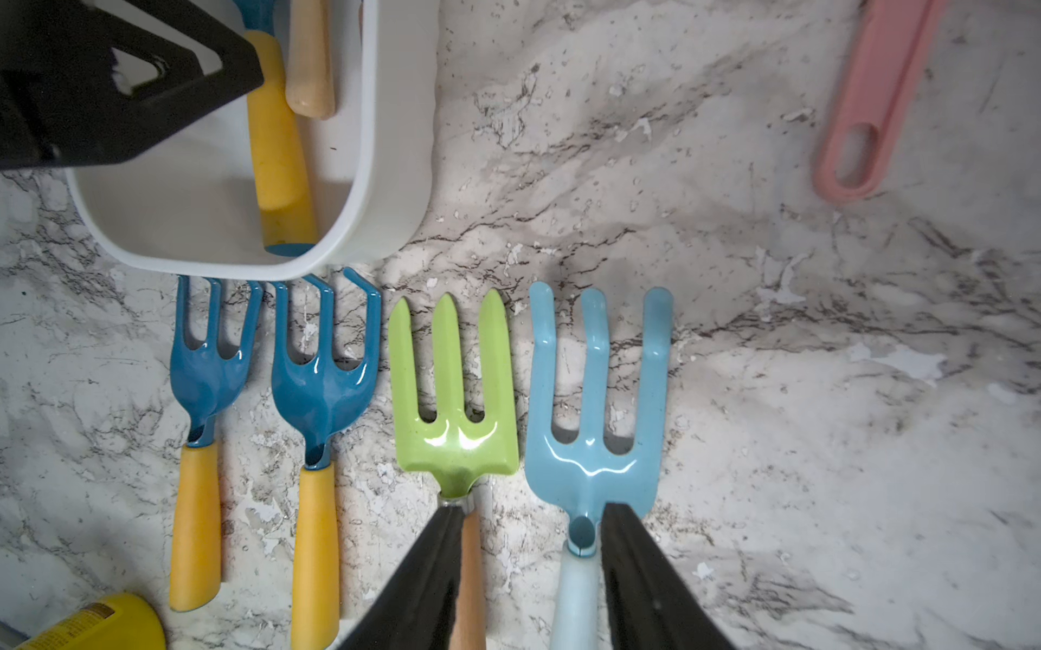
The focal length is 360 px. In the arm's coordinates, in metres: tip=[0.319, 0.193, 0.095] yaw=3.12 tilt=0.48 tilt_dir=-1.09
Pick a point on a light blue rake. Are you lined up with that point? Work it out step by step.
Light blue rake: pixel (597, 429)
Going straight down, the gripper lands at: (568, 421)
Error right in the picture ≈ 0.014 m
Error up in the picture ≈ -0.001 m
Picture right, in the arm's axes = (cos(yaw), sin(yaw)) = (cos(3.12), sin(3.12)) = (-1.000, 0.022)
Picture up, in the arm's axes = (-sin(yaw), cos(yaw)) = (-0.022, -1.000)
Move = error right · picture right + error up · picture up = 0.014 · (-1.000, 0.022) + (-0.001) · (-0.022, -1.000) = (-0.014, 0.001) m
New position = tip + move = (0.319, 0.193) + (-0.014, 0.001) = (0.305, 0.194) m
Distance to move = √((-0.014)² + 0.001²) = 0.014 m
Lined up (within 0.02 m)? 0.014 < 0.02, so yes
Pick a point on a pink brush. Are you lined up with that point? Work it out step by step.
Pink brush: pixel (868, 112)
Going straight down, the gripper lands at: (568, 421)
Error right in the picture ≈ 0.115 m
Error up in the picture ≈ 0.126 m
Picture right, in the arm's axes = (cos(yaw), sin(yaw)) = (cos(3.12), sin(3.12)) = (-1.000, 0.022)
Picture up, in the arm's axes = (-sin(yaw), cos(yaw)) = (-0.022, -1.000)
Move = error right · picture right + error up · picture up = 0.115 · (-1.000, 0.022) + 0.126 · (-0.022, -1.000) = (-0.118, -0.123) m
New position = tip + move = (0.319, 0.193) + (-0.118, -0.123) = (0.201, 0.070) m
Distance to move = √((-0.118)² + (-0.123)²) = 0.170 m
Lined up (within 0.02 m)? 0.170 ≥ 0.02, so no
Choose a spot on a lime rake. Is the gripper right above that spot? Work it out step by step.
Lime rake: pixel (456, 404)
Going straight down, the gripper lands at: (568, 421)
Error right in the picture ≈ -0.058 m
Error up in the picture ≈ 0.005 m
Picture right, in the arm's axes = (cos(yaw), sin(yaw)) = (cos(3.12), sin(3.12)) = (-1.000, 0.022)
Picture up, in the arm's axes = (-sin(yaw), cos(yaw)) = (-0.022, -1.000)
Move = error right · picture right + error up · picture up = -0.058 · (-1.000, 0.022) + 0.005 · (-0.022, -1.000) = (0.058, -0.006) m
New position = tip + move = (0.319, 0.193) + (0.058, -0.006) = (0.377, 0.187) m
Distance to move = √(0.058² + (-0.006)²) = 0.058 m
Lined up (within 0.02 m)? 0.058 ≥ 0.02, so no
